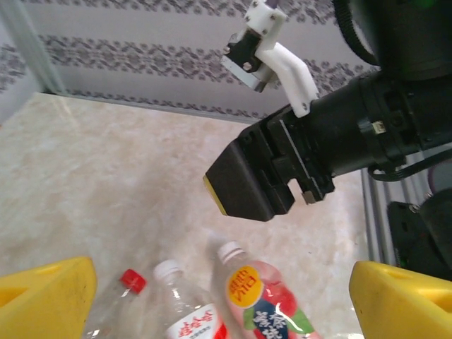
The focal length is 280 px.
Which way does the red-capped bottle seen at (131, 282) slide in the picture if it's pulled toward the pink bottle seen at (265, 300), right or left?
Right
If I nudge the pink bottle seen at (265, 300) horizontally to decrease its separation from the gripper, does it move left or right?
Left
